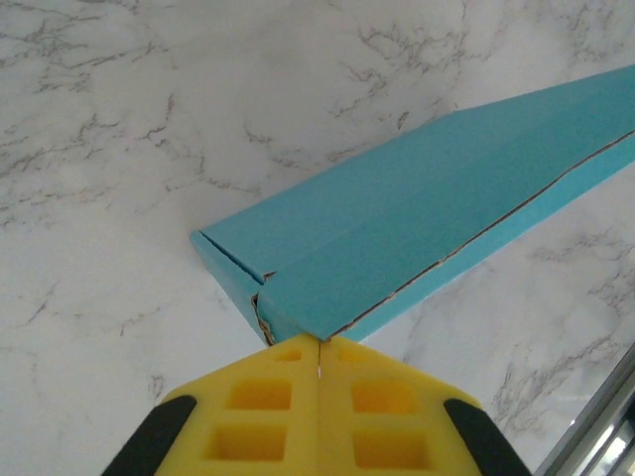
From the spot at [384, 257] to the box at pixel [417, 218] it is 2 cm.
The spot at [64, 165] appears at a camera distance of 19 cm.
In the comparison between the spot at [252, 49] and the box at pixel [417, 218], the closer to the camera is the box at pixel [417, 218].
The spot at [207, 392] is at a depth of 7 cm.
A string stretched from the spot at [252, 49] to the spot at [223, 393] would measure 21 cm.
